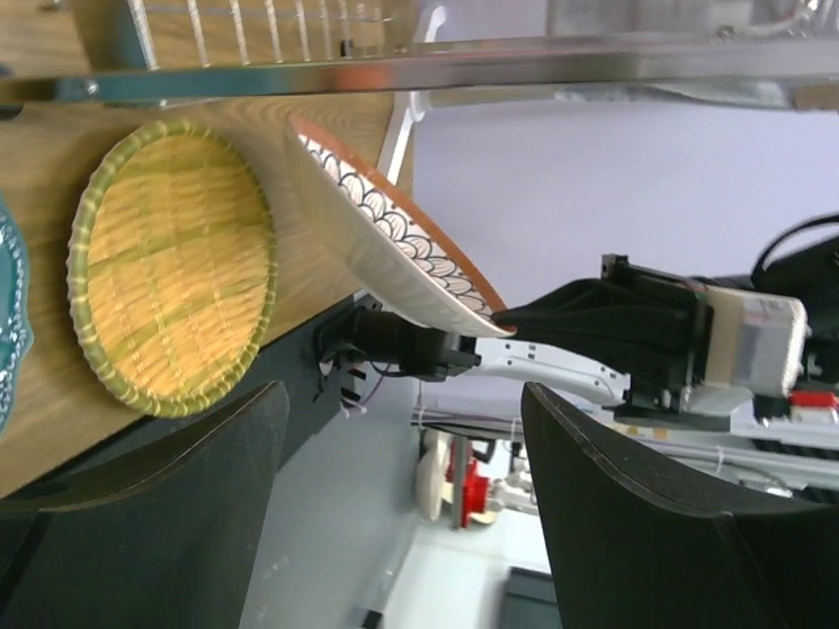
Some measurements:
- Should the robot shift its gripper right or left to make more space between the gripper and the woven plate at pixel (173, 261)?
- right
- What horizontal direction, left or right, takes the woven plate at pixel (173, 261) to the white petal-patterned plate at pixel (409, 265) in this picture?
- right
- Suppose the gripper extends 7 cm forward. Do the fingertips end up beyond the point level with the woven plate at pixel (173, 261)? Write 1 for yes and 0 for no.
- 0
